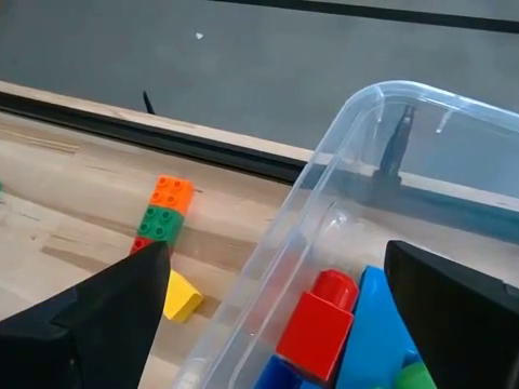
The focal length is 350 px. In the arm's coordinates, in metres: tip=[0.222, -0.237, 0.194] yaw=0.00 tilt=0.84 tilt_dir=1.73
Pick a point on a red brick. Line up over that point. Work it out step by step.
Red brick: at (311, 324)
Where the gripper would land: (297, 308)
Gap right in the image ≈ 0.007 m
Gap up in the image ≈ -0.008 m
Image right, in the arm's axes = (cos(yaw), sin(yaw)) = (cos(0.00), sin(0.00)) = (1.000, 0.000)
Image up, in the arm's axes = (-sin(yaw), cos(yaw)) = (0.000, 1.000)
Move = gap right × image right + gap up × image up = 0.007 × (1.000, 0.000) + (-0.008) × (0.000, 1.000) = (0.007, -0.008) m
New position = tip + move = (0.222, -0.237) + (0.007, -0.008) = (0.229, -0.245) m
Length of the move = √(0.007² + (-0.008)²) = 0.011 m
Lined up before the move (within 0.02 m)? 0.011 < 0.02, so yes
